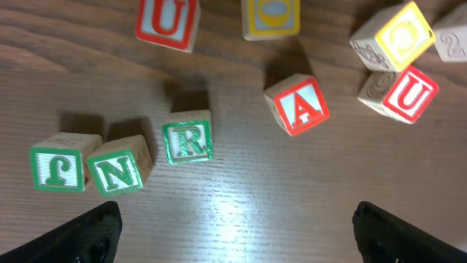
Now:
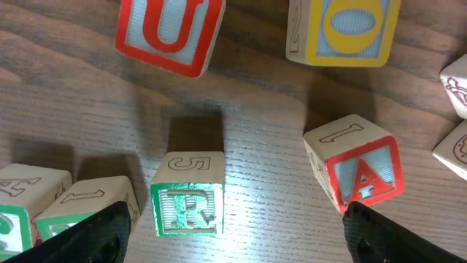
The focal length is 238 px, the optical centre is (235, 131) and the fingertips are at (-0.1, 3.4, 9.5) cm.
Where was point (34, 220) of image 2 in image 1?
[84, 161]
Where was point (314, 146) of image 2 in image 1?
[268, 93]
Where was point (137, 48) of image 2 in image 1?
[148, 34]
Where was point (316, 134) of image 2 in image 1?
[270, 88]
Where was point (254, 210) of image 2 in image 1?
[235, 148]
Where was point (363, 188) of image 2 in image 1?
[302, 115]
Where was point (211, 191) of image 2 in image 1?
[202, 126]
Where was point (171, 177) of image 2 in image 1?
[175, 120]
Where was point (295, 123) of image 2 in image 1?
[257, 84]
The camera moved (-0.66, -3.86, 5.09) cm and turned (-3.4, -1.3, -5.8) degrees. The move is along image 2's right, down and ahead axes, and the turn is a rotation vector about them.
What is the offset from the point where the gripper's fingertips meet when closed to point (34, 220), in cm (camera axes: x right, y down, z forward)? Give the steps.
Same point in image 1: (84, 161)
Lens distortion: small
With the camera's turn undone = (84, 161) rotated by (3.4, 1.3, 5.8) degrees = (91, 132)
Disparity in y = 132 - 220 = -88 px
Pixels from centre = 132 - 131 = 1 px
Depth = (focal length × move down - pixels from centre × move ahead) / disparity = (238 × (-3.86) - 1 × 5.09) / (-88) = (-918.68 - 5.09) / (-88) = -923.77 / (-88) = 10.5 cm
Right of the camera ≈ -9.0 cm
Down from the camera ≈ 4.0 cm
Offset = (right, down, depth) - fingertips = (-9.0, 4.0, 10.5) - (-0.1, 3.4, 9.5) = (-8.9, 0.6, 1.0) cm
Would the fingertips close on that exact spot? no
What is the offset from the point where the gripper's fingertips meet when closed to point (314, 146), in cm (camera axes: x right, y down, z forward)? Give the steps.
Same point in image 1: (268, 93)
Lens distortion: small
With the camera's turn undone = (268, 93) rotated by (3.4, 1.3, 5.8) degrees = (278, 82)
Disparity in y = 82 - 146 = -64 px
Pixels from centre = 82 - 131 = -49 px
Depth = (focal length × move down - pixels from centre × move ahead) / disparity = (238 × (-3.86) - (-49) × 5.09) / (-64) = (-918.68 - (-249.41)) / (-64) = -669.27 / (-64) = 10.5 cm
Right of the camera = (x - centre x) × depth / focal length = (314 - 235) × 10.5 / 238 = 3.5 cm
Down from the camera = (y - centre y) × depth / focal length = (146 - 131) × 10.5 / 238 = 0.7 cm
Offset = (right, down, depth) - fingertips = (3.5, 0.7, 10.5) - (-0.1, 3.4, 9.5) = (3.6, -2.7, 1.0) cm
Would the fingertips close on that exact spot? no
